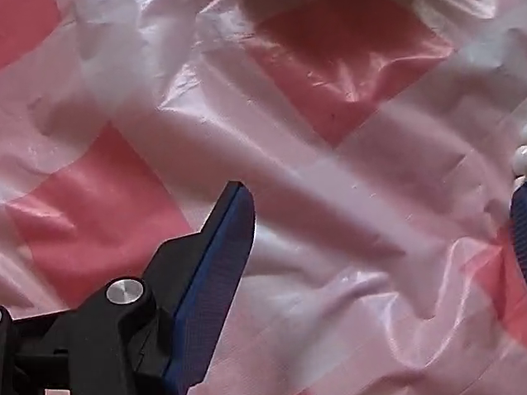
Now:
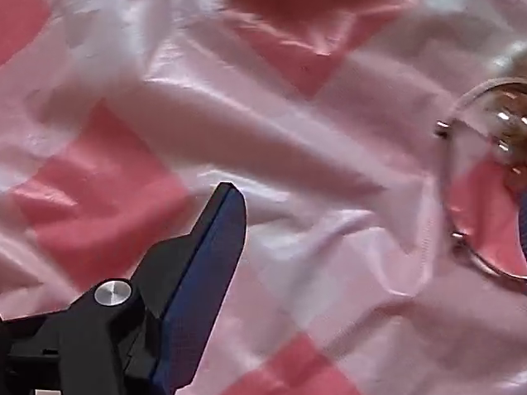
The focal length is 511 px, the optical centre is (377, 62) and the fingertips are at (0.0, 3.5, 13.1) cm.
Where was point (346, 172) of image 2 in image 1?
[365, 231]
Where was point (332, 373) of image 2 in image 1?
out of view
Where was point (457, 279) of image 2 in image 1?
[472, 351]
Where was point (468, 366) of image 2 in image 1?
out of view
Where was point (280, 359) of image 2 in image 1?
out of view
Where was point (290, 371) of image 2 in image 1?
out of view
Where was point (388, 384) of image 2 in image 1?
out of view
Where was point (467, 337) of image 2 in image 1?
out of view
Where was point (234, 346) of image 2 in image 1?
out of view
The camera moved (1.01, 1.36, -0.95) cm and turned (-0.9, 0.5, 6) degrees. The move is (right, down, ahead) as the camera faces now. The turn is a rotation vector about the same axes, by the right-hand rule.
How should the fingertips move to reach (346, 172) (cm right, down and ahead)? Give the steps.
Same point in image 1: (365, 231)
Lens distortion: small
With the camera's turn undone = (365, 231) rotated by (0.9, -0.5, -6) degrees = (378, 223)
Parallax in y = 223 - 172 = 51 px
Pixels from centre = 223 - 62 = 161 px
Depth = (focal length × move down - pixels from centre × move ahead) / parallax = (511 × 1.36 - 161 × (-0.95)) / 51 = (694.96 - (-152.95)) / 51 = 847.91 / 51 = 16.6 cm
Right of the camera = (x - centre x) × depth / focal length = (346 - 377) × 16.6 / 511 = -1.0 cm
Down from the camera = (y - centre y) × depth / focal length = (172 - 62) × 16.6 / 511 = 3.6 cm
From the fingertips = (right, down, depth) - fingertips = (-1.0, 3.6, 16.6) - (0.0, 3.5, 13.1) = (-1.0, 0.1, 3.5) cm
Between the fingers? no
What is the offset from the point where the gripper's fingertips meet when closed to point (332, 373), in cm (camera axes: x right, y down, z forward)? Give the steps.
Same point in image 1: out of view, so can't triangulate
Depth by eye ≈ 11.6 cm
Right of the camera ≈ -1.2 cm
Down from the camera ≈ 8.2 cm
From the fingertips = (right, down, depth) - fingertips = (-1.2, 8.2, 11.6) - (0.0, 3.5, 13.1) = (-1.2, 4.7, -1.5) cm
Between the fingers? no
